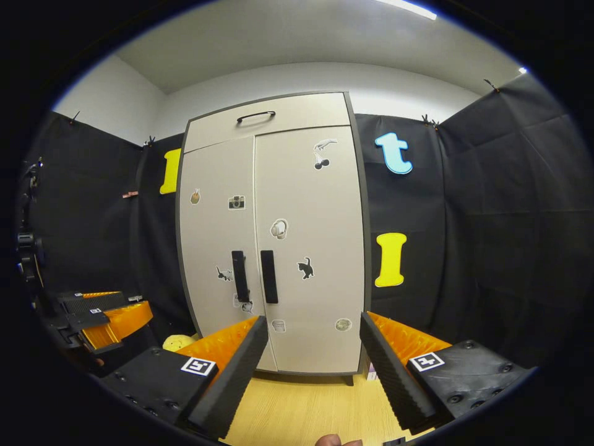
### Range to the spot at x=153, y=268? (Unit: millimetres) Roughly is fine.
948 mm

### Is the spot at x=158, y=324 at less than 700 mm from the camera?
nope

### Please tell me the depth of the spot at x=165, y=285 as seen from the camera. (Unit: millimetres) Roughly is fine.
946 mm

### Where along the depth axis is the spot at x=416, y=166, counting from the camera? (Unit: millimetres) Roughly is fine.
939 mm

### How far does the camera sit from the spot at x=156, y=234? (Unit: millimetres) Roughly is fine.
956 mm

